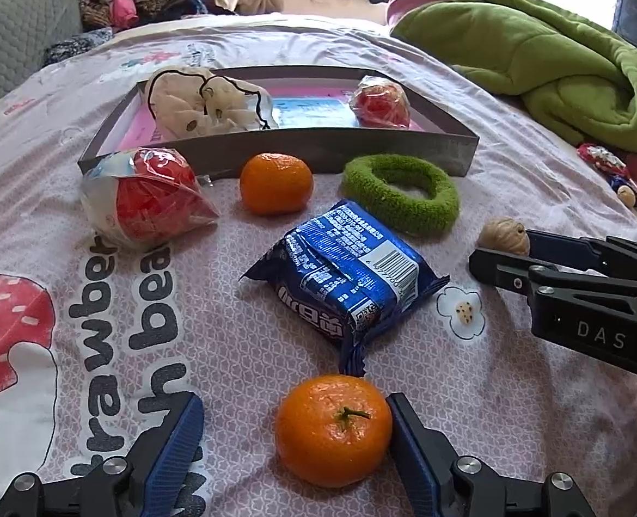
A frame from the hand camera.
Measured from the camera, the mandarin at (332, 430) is 86 mm away.
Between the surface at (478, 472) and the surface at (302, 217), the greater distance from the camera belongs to the surface at (302, 217).
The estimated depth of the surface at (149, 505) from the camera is 54 mm.
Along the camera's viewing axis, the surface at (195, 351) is 122 mm out.
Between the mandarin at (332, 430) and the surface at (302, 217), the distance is 120 mm.
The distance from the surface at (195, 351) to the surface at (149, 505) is 71 mm.
